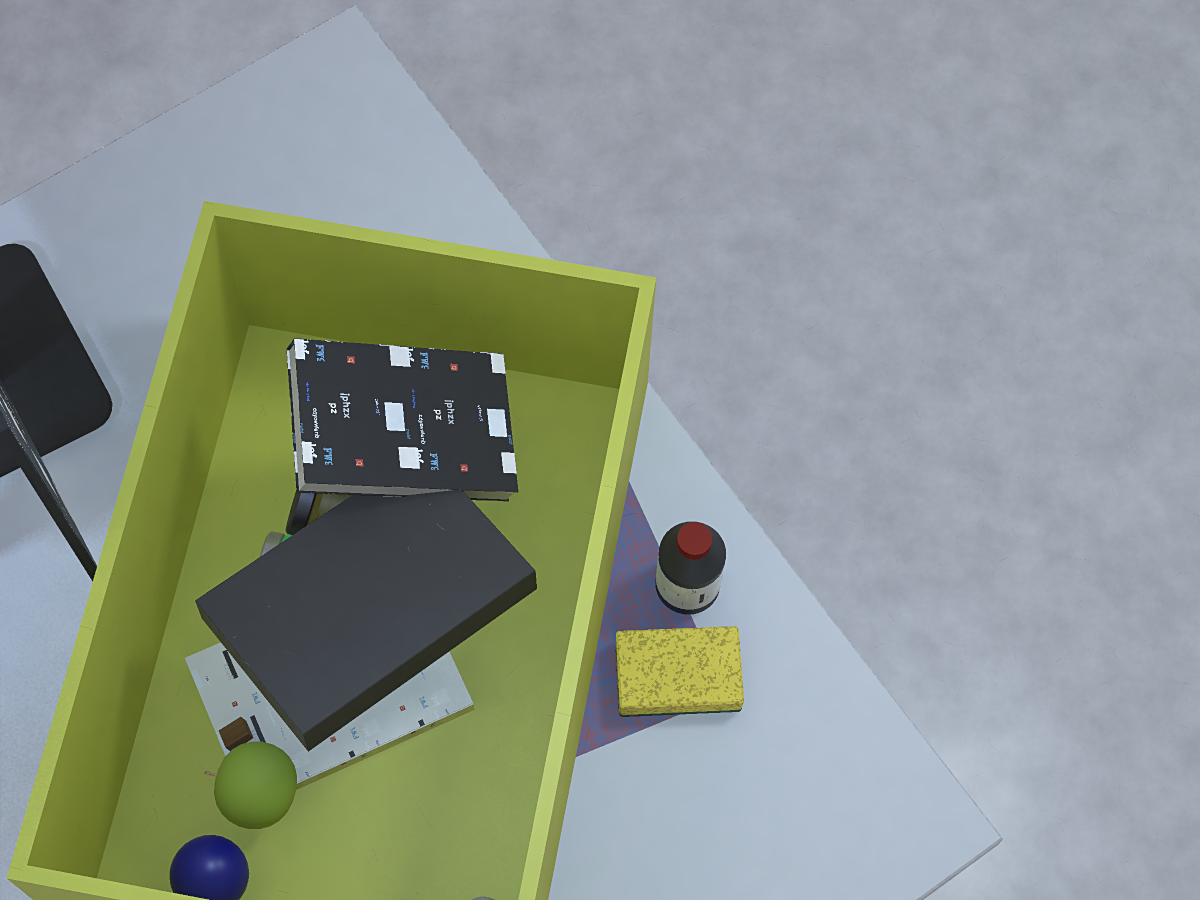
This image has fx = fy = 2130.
[INFO] the box at (364, 603) or the surface at (967, 748) nearer camera: The box at (364, 603).
[INFO] 3D distance between the box at (364, 603) and the sponge at (679, 671): 0.31 metres.
[INFO] the sponge at (679, 671) depth (from camera): 1.89 metres.
[INFO] camera range to the book at (399, 420): 1.81 metres.
[INFO] the surface at (274, 787) depth estimate: 1.79 metres.
[INFO] the book at (399, 420) to the surface at (486, 775) dist: 0.33 metres.
[INFO] depth reading for the ball at (210, 869): 1.78 metres.
[INFO] Euclidean the surface at (572, 602)–the ball at (210, 869): 0.40 metres.
